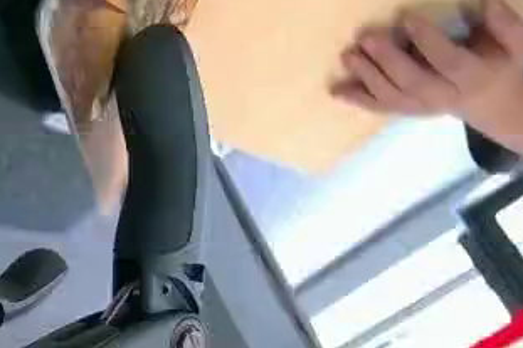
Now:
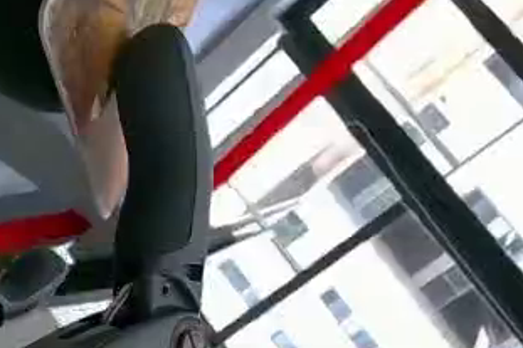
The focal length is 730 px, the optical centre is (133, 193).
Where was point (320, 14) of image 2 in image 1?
[506, 215]
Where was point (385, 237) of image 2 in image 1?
out of view
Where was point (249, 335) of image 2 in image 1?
out of view
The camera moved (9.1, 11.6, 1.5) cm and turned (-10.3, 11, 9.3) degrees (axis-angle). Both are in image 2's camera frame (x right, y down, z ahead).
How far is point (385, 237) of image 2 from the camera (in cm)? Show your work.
Same point in image 1: out of view, so can't triangulate
Depth ~ 346.7 cm
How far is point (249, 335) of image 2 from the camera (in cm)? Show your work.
Same point in image 1: out of view, so can't triangulate
Depth ~ 386.3 cm
